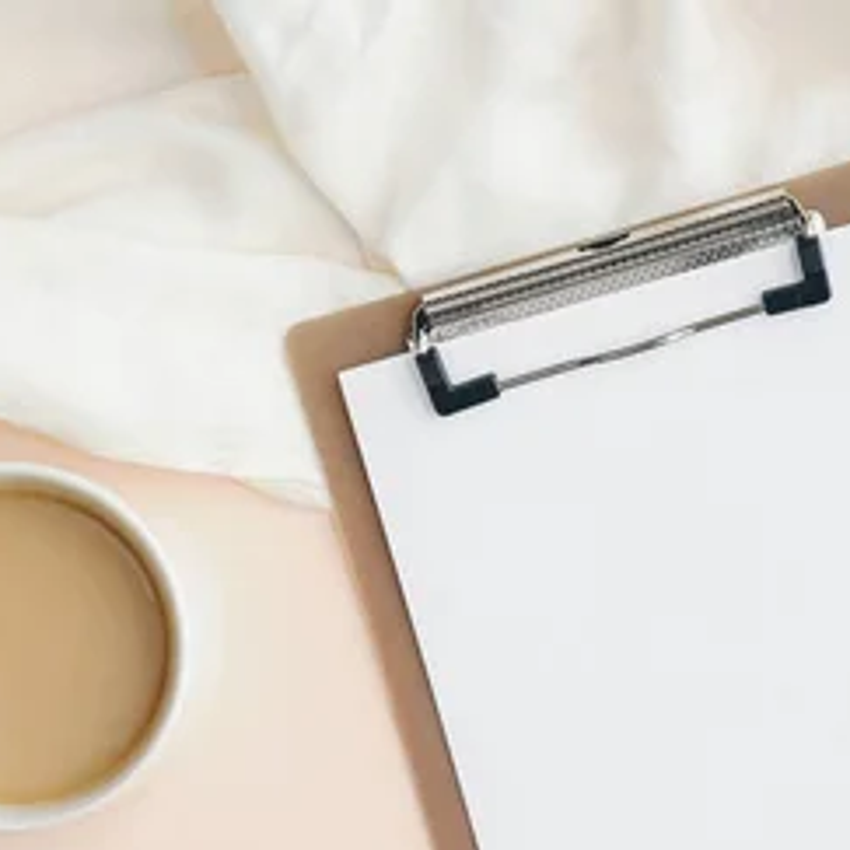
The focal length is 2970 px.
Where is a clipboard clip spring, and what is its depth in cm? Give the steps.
Pixel: (610, 278)
Edge pixels: (411, 351), (820, 225)
Size in pixels = sqrt((820 - 411)^2 + (351 - 225)^2) = 428 px
True size ≈ 10.9 cm
Distance = focal length * true size / size in pixels = 2970 * 10.9 / 428 = 75.6 cm
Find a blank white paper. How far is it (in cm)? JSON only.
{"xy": [729, 690], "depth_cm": 76.2}
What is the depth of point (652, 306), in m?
0.757
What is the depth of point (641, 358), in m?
0.757
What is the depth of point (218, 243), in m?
0.761
